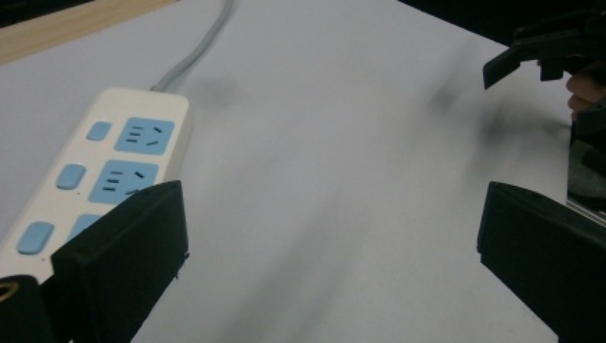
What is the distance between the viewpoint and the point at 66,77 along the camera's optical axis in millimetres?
288

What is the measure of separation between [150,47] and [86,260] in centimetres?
34.2

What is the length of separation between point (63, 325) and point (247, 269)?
163 millimetres

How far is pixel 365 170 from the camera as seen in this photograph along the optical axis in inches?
11.09

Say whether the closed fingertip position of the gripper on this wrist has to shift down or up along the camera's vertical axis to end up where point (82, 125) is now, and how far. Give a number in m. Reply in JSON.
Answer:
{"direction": "up", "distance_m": 0.041}

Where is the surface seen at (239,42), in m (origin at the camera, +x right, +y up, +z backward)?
(-0.076, 0.154, -0.368)

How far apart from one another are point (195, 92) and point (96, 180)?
0.14 m

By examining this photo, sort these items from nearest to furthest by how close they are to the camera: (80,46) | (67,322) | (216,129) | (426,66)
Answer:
(67,322), (216,129), (80,46), (426,66)

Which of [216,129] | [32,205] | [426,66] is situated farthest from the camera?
[426,66]

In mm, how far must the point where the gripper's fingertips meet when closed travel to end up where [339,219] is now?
139

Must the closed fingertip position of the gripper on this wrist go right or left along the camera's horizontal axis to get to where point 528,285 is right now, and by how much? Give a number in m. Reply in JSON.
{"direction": "right", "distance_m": 0.042}

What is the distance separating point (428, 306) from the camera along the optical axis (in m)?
0.22

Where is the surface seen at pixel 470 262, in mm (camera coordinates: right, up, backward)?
(133, -72, -244)

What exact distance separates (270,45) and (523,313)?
359 mm

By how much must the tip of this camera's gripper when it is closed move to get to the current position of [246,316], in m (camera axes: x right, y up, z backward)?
(-0.045, -0.084, -0.081)

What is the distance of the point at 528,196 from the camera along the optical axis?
75 millimetres

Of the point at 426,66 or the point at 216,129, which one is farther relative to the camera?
the point at 426,66

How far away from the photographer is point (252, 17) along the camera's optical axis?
0.41m

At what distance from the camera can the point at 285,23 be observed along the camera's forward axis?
40.9 cm

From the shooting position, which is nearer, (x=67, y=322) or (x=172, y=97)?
(x=67, y=322)

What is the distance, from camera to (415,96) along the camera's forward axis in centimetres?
36.1

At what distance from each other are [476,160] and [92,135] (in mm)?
340

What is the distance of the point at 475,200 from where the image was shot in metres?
0.28

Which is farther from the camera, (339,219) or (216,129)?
(216,129)

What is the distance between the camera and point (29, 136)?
24.4 centimetres

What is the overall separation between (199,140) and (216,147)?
1.7 centimetres

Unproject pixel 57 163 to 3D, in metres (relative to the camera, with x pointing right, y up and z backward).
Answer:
(-0.160, 0.005, -0.201)
